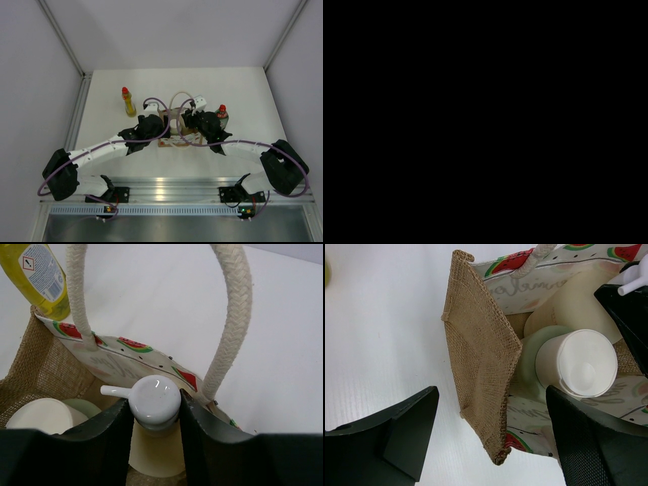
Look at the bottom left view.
Input: Does the surface at (x=195, y=287) sit beyond the 70 cm mark from the camera? Yes or no?
Output: no
Input: Is it the surface at (x=15, y=425) or the surface at (x=153, y=277) that's farther from the camera?
Output: the surface at (x=153, y=277)
Input: Kindly provide the distance between the surface at (x=208, y=381) and the surface at (x=32, y=422). In centimetres, please.
Output: approx. 11.4 cm
Input: What distance is the surface at (x=268, y=388) from the camera at? In centimetres, please.
Output: approx. 28.6 cm
Input: If I'm looking through this camera, how far away is the surface at (x=32, y=422)? In centimetres, please.
Output: approx. 12.4 cm
